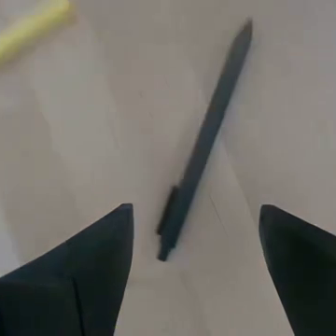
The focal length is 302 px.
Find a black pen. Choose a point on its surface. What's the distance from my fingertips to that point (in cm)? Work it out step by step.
Where the fingertips would meet: at (197, 217), depth ≈ 10.9 cm
Black pen: at (204, 140), depth ≈ 17.4 cm
Forward = object depth − fingertip depth = 17.4 − 10.9 = 6.5 cm
Right of the fingertips ≈ 1.1 cm
Down from the fingertips ≈ -3.3 cm
Total distance = √(forward² + right² + down²) = √(6.5² + 1.1² + (-3.3)²) = 7.4 cm
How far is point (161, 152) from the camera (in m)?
0.177
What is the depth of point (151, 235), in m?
0.177
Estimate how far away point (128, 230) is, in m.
0.093
